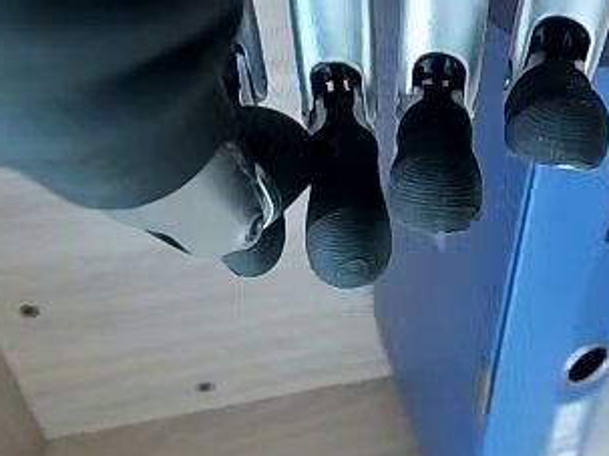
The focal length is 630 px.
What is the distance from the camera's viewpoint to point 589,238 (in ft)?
0.877

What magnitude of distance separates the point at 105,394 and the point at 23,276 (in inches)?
5.24

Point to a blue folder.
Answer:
(543, 308)

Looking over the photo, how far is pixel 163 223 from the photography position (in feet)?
0.289

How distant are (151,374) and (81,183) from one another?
1.521ft

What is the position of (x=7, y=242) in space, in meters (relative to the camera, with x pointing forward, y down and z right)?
(0.412, 0.009, -0.191)

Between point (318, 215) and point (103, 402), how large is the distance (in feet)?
1.494

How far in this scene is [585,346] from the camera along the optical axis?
1.000 ft

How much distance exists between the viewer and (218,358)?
0.511 meters

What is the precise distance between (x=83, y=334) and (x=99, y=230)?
0.314ft

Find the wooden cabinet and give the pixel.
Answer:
(204, 308)

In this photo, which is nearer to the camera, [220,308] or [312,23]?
[312,23]

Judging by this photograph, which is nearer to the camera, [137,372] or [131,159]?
[131,159]

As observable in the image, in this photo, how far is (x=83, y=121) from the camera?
6.0 centimetres

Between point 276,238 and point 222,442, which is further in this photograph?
point 222,442

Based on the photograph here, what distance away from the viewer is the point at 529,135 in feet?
0.398

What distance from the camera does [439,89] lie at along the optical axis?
0.440 feet

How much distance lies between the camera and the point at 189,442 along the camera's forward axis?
0.520m

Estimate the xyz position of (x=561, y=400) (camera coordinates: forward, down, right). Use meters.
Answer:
(0.328, 0.090, 0.134)
